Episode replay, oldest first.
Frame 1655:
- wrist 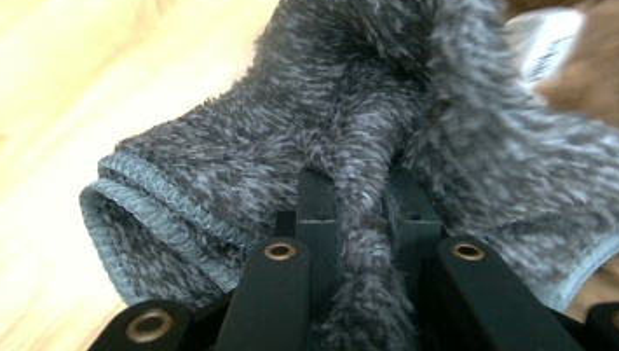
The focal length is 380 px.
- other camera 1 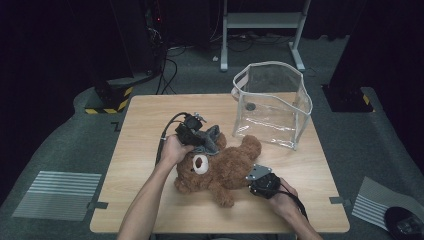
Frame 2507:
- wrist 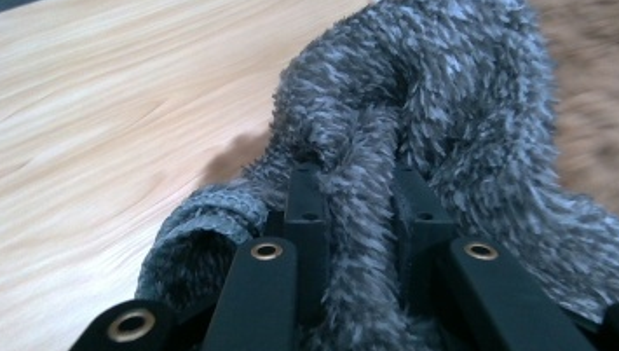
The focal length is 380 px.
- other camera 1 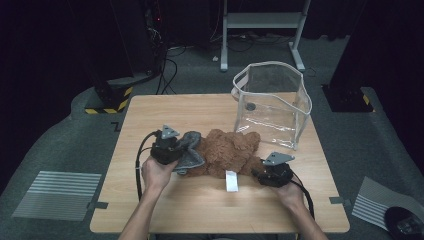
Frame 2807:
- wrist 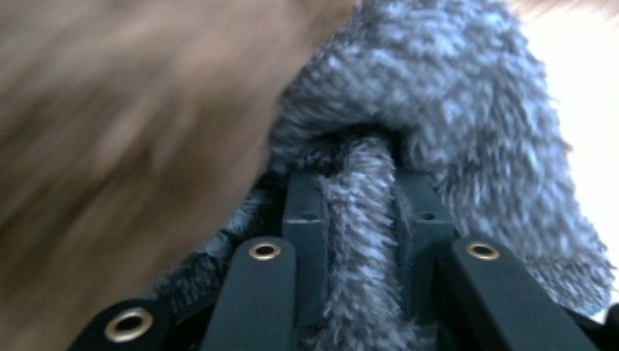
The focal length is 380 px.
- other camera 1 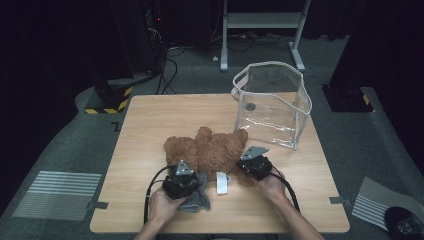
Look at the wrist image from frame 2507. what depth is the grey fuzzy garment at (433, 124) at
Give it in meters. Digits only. 0.103
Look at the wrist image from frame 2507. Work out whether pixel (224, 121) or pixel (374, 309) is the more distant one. pixel (224, 121)
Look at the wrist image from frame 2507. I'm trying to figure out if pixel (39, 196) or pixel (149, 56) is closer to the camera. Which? pixel (39, 196)
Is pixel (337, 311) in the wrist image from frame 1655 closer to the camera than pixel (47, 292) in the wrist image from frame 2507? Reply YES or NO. YES.
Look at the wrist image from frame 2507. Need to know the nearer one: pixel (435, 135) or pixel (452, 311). pixel (452, 311)
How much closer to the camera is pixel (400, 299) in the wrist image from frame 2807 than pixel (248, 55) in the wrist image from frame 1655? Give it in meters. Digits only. 0.133
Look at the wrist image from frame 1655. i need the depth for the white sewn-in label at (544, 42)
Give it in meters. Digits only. 0.189
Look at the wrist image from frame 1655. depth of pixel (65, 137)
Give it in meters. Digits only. 0.199
